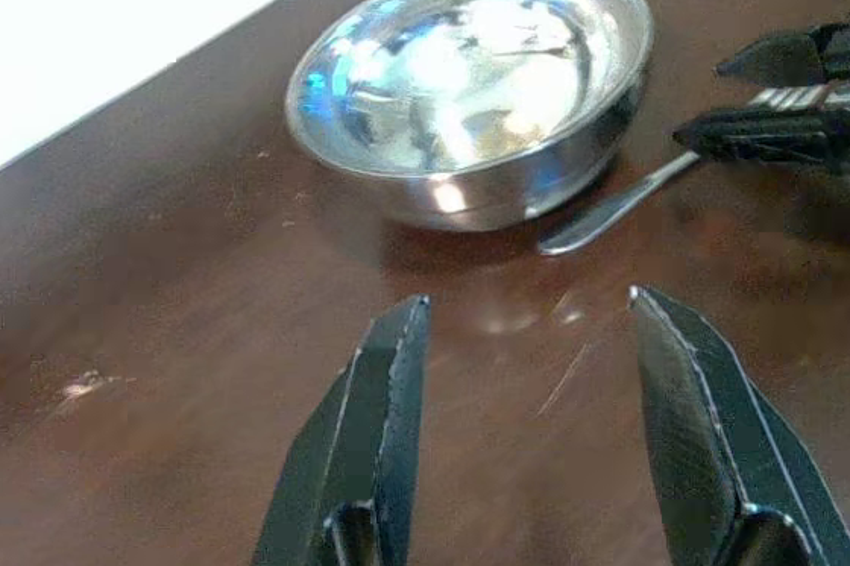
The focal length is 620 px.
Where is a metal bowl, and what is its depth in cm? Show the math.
Pixel: (472, 94)
Endpoints: (287, 93), (638, 93)
Size in the image = 638 - 287 = 351 px
Real size ~ 16.3 cm
Depth = focal length * real size / size in the image = 620 * 16.3 / 351 = 28.8 cm
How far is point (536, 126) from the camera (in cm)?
29.2
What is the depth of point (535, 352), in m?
0.24
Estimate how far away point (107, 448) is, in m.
0.26
